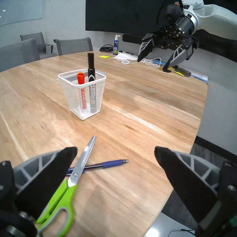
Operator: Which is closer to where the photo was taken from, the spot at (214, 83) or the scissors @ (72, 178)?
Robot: the scissors @ (72, 178)
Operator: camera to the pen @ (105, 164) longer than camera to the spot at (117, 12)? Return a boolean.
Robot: false
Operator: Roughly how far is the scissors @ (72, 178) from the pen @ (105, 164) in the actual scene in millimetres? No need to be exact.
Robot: 63 millimetres
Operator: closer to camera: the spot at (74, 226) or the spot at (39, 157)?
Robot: the spot at (39, 157)
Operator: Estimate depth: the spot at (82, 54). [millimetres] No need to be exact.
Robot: 1030 millimetres
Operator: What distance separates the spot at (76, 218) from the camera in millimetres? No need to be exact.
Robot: 150 millimetres
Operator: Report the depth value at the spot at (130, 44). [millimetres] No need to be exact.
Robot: 1218 millimetres
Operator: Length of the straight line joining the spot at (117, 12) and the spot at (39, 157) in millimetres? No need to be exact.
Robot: 1411 millimetres
